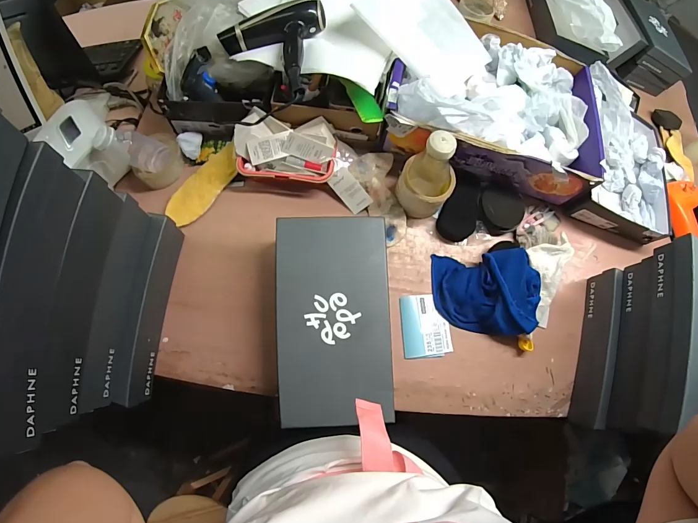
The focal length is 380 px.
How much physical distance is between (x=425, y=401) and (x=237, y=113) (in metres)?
0.581

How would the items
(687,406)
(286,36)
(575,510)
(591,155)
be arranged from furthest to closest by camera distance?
(575,510) > (591,155) > (286,36) > (687,406)

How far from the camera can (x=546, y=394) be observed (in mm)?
602

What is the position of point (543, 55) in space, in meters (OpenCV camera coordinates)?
(0.374, -0.422, 0.604)

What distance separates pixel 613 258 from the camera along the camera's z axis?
68.3 cm

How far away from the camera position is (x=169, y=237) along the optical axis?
1.851 feet

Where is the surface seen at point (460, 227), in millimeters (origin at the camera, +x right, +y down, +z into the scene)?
(196, -62, 647)

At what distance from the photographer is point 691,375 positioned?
0.337m

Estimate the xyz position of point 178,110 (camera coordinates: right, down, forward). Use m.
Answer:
(-0.302, -0.271, 0.587)

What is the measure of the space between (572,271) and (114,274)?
827 millimetres

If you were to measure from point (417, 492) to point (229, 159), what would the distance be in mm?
589

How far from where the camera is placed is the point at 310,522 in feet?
0.818

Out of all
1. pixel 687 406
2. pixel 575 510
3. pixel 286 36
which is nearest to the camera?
pixel 687 406

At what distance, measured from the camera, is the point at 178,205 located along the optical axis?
0.636 metres

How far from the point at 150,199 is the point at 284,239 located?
1.067 ft

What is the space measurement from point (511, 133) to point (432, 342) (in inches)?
15.54

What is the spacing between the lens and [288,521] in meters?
0.246

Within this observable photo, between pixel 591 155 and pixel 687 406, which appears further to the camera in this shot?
pixel 591 155

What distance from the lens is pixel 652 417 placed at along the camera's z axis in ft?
1.252

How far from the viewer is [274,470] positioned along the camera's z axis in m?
0.393

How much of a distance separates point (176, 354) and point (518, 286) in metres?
0.581

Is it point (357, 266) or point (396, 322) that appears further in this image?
point (396, 322)

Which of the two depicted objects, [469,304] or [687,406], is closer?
[687,406]
